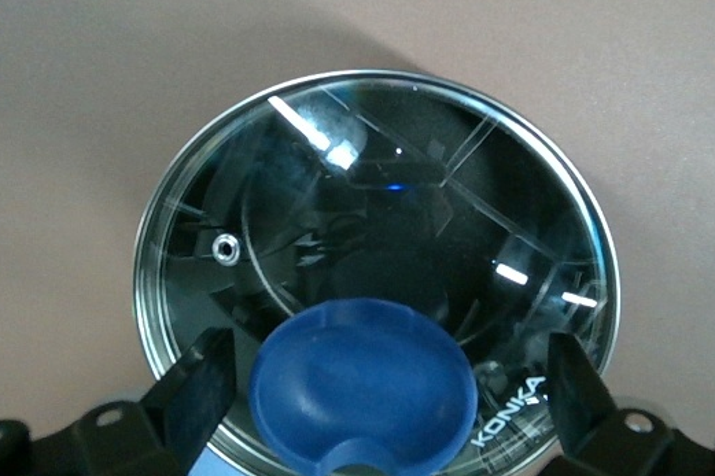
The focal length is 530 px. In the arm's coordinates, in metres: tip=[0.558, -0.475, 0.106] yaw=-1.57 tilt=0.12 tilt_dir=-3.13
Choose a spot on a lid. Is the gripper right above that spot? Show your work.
Lid: pixel (398, 187)
Going straight down, the gripper lands at: (392, 363)
Gap right in the picture ≈ 0.000 m
Gap up in the picture ≈ 0.037 m
Picture right, in the arm's axes = (cos(yaw), sin(yaw)) = (cos(-1.57), sin(-1.57)) = (0.001, -1.000)
Picture up, in the arm's axes = (-sin(yaw), cos(yaw)) = (1.000, 0.001)
Move = gap right × picture right + gap up × picture up = 0.000 × (0.001, -1.000) + 0.037 × (1.000, 0.001) = (0.037, 0.000) m
Goal = tip + move = (0.558, -0.475) + (0.037, 0.000) = (0.595, -0.475) m
Length of the move = √(0.037² + 0.000²) = 0.037 m
Lined up (within 0.02 m)? 0.037 ≥ 0.02, so no
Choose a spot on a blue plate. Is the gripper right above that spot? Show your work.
Blue plate: pixel (361, 383)
Going straight down, the gripper lands at: (392, 363)
Gap right in the picture ≈ -0.006 m
Gap up in the picture ≈ 0.007 m (measured parallel to the ground, though from here the point appears below the landing spot)
Picture right, in the arm's axes = (cos(yaw), sin(yaw)) = (cos(-1.57), sin(-1.57)) = (0.001, -1.000)
Picture up, in the arm's axes = (-sin(yaw), cos(yaw)) = (1.000, 0.001)
Move = gap right × picture right + gap up × picture up = -0.006 × (0.001, -1.000) + 0.007 × (1.000, 0.001) = (0.007, 0.006) m
Goal = tip + move = (0.558, -0.475) + (0.007, 0.006) = (0.565, -0.469) m
Length of the move = √(0.007² + 0.006²) = 0.009 m
Lined up (within 0.02 m)? 0.009 < 0.02, so yes
